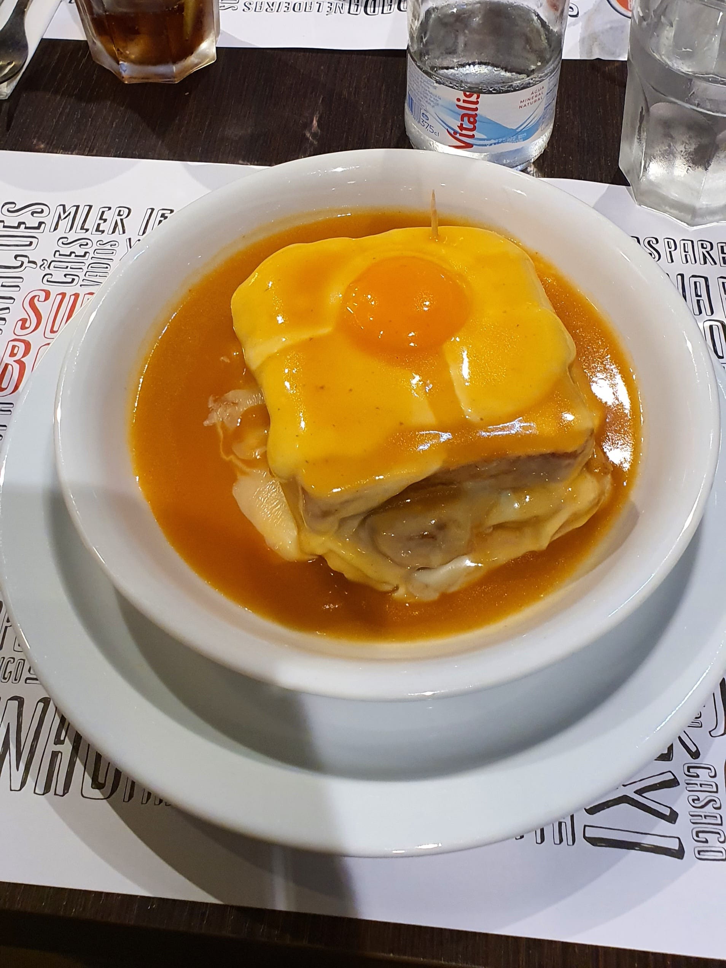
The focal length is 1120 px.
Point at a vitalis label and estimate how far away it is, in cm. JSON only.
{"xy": [477, 111], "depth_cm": 45.3}
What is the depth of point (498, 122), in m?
0.457
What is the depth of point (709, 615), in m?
0.346
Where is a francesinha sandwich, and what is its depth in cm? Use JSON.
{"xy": [409, 408], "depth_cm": 33.3}
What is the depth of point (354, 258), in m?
0.369
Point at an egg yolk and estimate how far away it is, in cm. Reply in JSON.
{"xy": [406, 304], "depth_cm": 35.0}
